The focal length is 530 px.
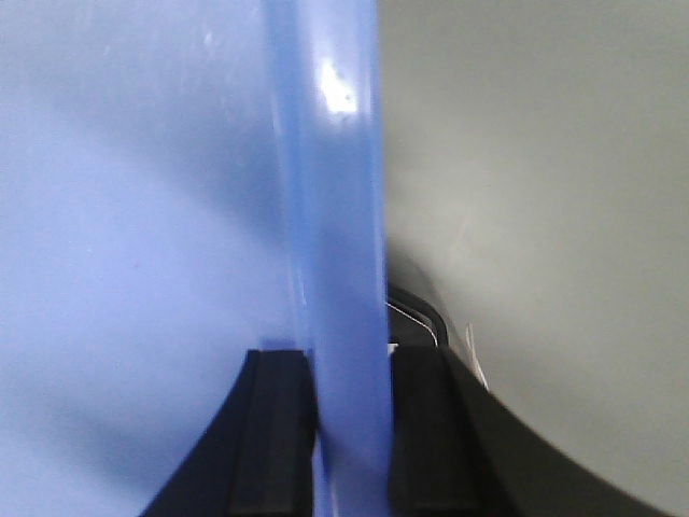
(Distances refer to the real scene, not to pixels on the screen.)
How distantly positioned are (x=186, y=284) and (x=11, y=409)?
0.217ft

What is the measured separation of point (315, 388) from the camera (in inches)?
3.90

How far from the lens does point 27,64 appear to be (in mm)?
122

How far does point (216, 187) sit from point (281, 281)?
0.033 meters

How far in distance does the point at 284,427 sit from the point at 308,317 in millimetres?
23

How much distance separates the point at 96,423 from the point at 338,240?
101 mm

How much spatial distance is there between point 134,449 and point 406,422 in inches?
3.99

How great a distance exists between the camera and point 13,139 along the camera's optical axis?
121 mm

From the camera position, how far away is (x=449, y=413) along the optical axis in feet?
0.296

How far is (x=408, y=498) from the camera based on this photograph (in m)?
0.075

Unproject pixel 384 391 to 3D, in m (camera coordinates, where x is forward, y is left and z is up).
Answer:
(0.095, -0.008, -0.028)

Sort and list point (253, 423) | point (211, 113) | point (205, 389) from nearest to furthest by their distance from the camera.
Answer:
point (253, 423) → point (211, 113) → point (205, 389)

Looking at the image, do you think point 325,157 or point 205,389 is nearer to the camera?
point 325,157

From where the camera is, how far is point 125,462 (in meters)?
0.156

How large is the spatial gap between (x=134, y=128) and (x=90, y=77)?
15mm

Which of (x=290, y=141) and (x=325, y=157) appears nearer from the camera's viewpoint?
(x=325, y=157)

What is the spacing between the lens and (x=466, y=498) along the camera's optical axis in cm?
7.4

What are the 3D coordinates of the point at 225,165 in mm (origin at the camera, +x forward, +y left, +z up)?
(122, 28, 18)

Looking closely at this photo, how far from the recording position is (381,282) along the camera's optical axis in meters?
0.097

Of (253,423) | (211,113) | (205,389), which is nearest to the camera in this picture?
(253,423)

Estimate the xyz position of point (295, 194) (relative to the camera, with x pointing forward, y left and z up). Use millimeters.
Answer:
(133, 12, 12)

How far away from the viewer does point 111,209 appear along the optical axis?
12.7cm

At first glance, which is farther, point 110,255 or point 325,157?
point 110,255
